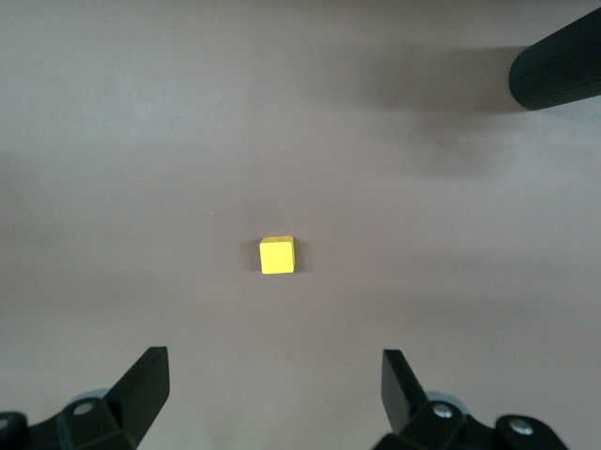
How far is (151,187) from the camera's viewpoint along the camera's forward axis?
1.958ft

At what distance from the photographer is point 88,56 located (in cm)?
56.4

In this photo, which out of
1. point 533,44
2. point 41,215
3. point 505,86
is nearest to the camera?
point 533,44

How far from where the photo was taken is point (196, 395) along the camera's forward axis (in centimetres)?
66.0

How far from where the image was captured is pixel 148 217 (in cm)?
60.6

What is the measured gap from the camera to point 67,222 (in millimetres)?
611

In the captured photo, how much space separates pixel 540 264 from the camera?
0.60 m

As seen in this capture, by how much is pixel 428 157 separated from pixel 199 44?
0.40m

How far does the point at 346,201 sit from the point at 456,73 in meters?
0.26

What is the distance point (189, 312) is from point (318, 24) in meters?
0.52

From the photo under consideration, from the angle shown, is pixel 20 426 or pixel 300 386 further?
pixel 300 386

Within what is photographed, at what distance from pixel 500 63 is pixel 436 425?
1.978ft

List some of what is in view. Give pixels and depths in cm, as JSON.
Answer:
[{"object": "block", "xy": [276, 256], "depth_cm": 55.7}]

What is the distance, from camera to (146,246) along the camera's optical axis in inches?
24.18

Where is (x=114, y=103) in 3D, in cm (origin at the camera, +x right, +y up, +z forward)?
(-30.1, 19.6, 57.5)

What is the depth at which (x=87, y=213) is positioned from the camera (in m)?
0.61

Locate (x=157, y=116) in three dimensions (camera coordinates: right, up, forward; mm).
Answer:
(-232, 175, 577)

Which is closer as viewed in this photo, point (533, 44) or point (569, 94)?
point (569, 94)
